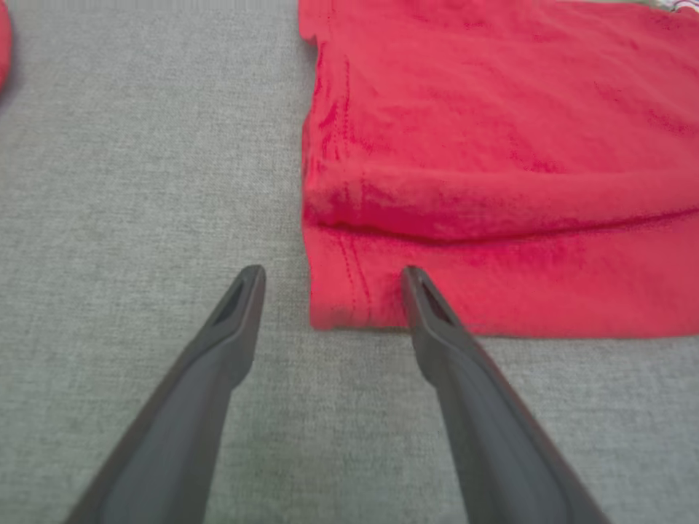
How far are the spot at [575, 141] and the spot at [166, 231] from each other (centimeters)? No need to be exact. -> 19 cm
How far into the scene is the shirt near [535, 181], counting from the camera (centimeters)? No need to be exact. -> 14 cm
Quick one: the spot at [658, 117] nearer the lens than the spot at [609, 289]? -> No
